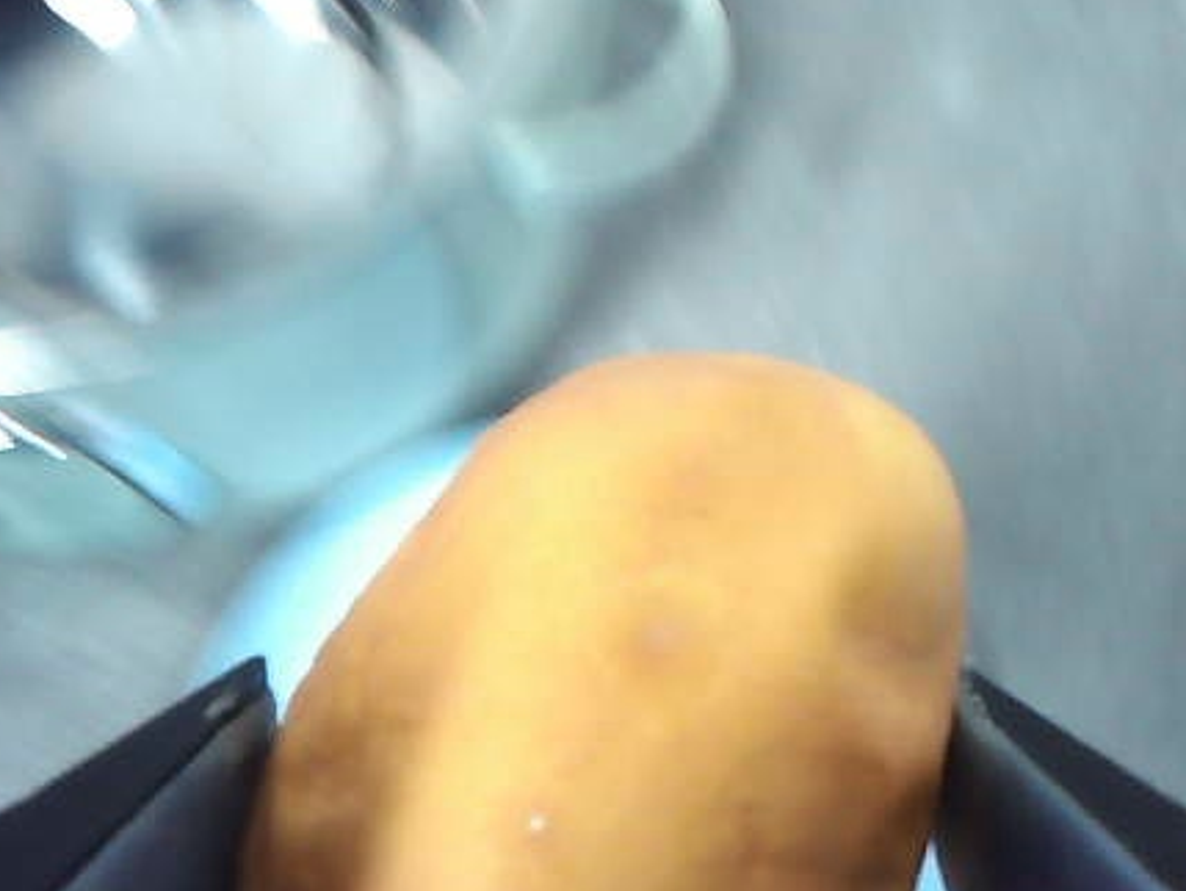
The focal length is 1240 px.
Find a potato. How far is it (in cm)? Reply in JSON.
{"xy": [609, 751], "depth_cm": 9.3}
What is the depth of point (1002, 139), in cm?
40.1
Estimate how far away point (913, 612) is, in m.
0.110
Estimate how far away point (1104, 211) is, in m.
0.392
